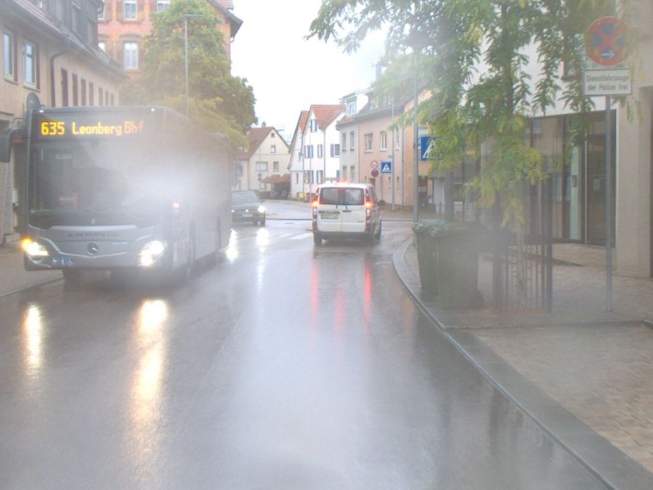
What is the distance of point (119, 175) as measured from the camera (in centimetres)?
1713

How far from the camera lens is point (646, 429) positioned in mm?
6921

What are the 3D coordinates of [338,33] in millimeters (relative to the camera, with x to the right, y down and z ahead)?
(156, -2584, 13234)

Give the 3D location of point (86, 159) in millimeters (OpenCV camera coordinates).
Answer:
(-4050, -1369, 17304)

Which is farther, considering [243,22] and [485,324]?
[243,22]

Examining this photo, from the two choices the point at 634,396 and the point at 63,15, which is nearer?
the point at 634,396

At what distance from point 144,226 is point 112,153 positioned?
4.33 ft

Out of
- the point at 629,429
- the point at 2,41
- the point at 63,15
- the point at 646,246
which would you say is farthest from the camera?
the point at 63,15

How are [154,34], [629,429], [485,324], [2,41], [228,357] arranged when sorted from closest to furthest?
[629,429] < [228,357] < [485,324] < [2,41] < [154,34]

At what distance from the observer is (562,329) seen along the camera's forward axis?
1203cm

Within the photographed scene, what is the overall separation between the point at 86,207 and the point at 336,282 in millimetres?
14896

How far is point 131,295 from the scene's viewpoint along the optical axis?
56.4ft

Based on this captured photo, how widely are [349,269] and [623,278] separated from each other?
16100 mm

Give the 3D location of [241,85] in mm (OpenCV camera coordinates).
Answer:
(-5088, -9135, 61831)

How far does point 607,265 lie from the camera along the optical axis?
58.7 feet

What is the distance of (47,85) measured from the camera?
3282 centimetres

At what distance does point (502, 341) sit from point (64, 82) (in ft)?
89.9

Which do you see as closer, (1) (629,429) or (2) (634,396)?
(1) (629,429)

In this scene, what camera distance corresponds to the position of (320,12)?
41.8 ft

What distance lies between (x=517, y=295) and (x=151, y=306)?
666 cm

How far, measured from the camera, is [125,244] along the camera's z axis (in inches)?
671

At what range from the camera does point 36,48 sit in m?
31.6

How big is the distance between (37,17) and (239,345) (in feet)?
66.9
